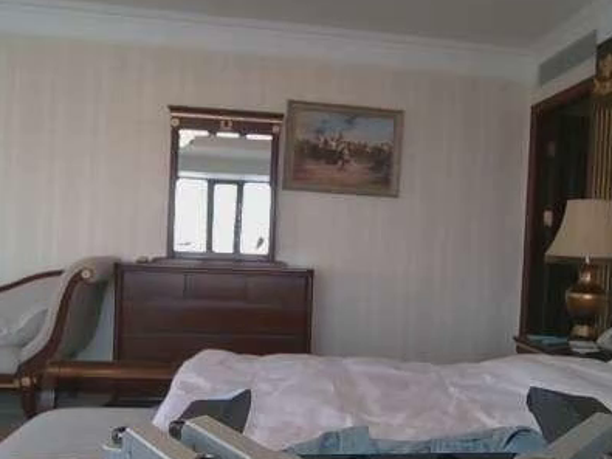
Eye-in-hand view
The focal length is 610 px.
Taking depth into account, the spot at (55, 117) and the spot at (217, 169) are 3.4 ft apart.
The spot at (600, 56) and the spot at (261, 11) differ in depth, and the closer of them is the spot at (600, 56).
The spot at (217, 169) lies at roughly 13.2 ft from the camera.
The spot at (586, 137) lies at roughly 12.4 ft from the camera.
